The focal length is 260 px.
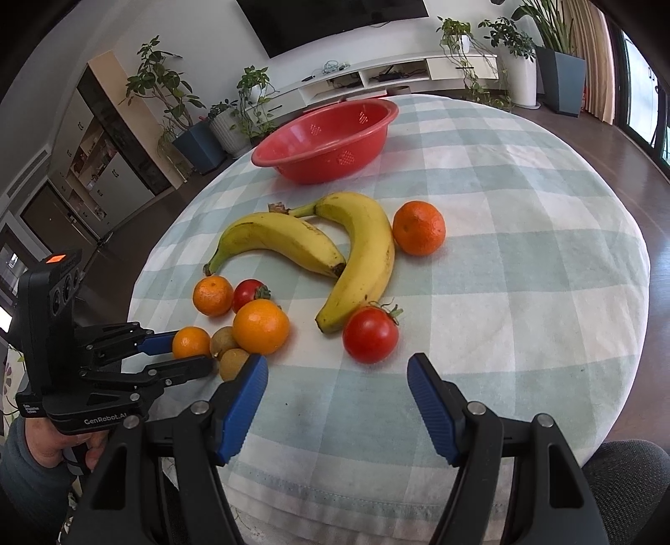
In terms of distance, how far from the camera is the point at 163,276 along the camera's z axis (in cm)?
31.2

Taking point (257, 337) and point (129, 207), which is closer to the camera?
point (257, 337)

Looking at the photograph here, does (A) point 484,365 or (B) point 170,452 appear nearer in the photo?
(B) point 170,452

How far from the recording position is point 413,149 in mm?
269

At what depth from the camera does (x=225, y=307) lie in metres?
0.210

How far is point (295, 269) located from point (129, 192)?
397.5 centimetres

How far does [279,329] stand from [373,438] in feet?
0.288

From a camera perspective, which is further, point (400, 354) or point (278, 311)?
point (278, 311)

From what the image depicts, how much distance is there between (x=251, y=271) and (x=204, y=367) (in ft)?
0.342

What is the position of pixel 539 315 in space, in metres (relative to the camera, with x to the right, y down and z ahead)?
(0.124, 0.015, 0.120)

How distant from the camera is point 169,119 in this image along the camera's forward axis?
175.5 centimetres

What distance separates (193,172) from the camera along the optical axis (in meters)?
2.541

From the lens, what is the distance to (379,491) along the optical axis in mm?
101

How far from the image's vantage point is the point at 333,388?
145 mm

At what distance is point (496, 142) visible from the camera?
23.0 centimetres

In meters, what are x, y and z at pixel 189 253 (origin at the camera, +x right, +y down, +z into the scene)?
(-0.203, -0.053, 0.314)

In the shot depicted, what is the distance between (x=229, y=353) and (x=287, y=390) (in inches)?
1.85

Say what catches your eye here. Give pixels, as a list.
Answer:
- black TV (335, 20)
